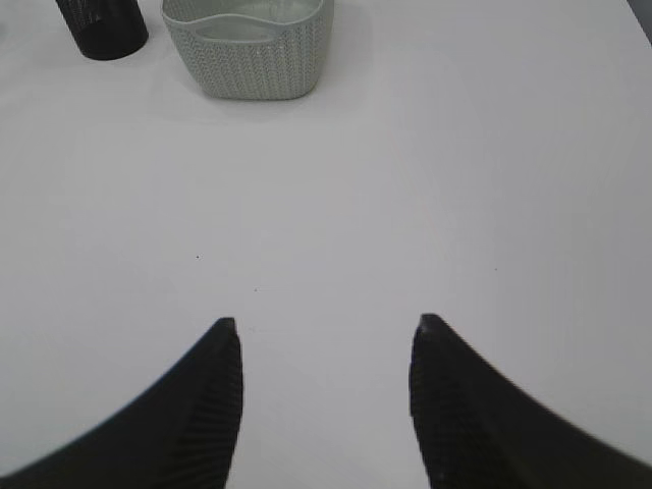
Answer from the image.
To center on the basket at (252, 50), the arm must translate left.
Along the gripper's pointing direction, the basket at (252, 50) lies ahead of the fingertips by 0.376m.
